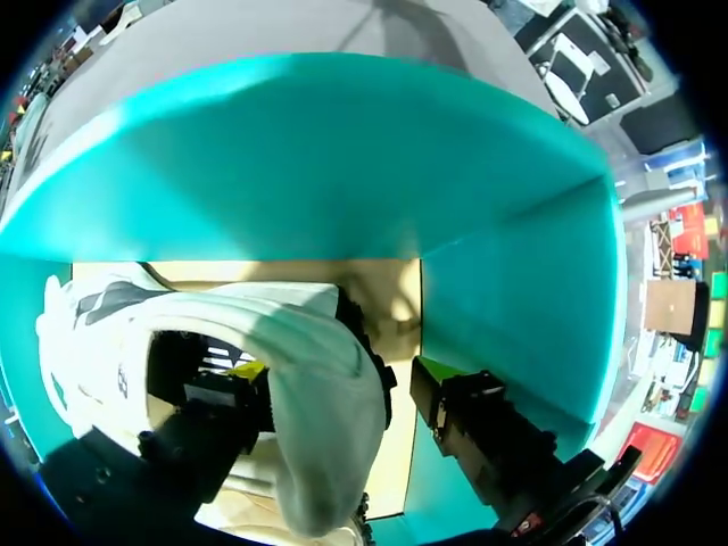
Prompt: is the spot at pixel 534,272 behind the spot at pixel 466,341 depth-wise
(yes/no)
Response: no

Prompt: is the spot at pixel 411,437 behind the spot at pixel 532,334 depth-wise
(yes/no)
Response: yes

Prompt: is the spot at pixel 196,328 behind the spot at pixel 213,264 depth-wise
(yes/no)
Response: no

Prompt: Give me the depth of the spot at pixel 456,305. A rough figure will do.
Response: 118mm

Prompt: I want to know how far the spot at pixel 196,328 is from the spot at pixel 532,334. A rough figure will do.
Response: 112mm

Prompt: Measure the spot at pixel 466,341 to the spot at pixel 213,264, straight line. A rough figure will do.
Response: 162mm

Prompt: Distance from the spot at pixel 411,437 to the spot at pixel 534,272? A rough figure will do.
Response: 166mm

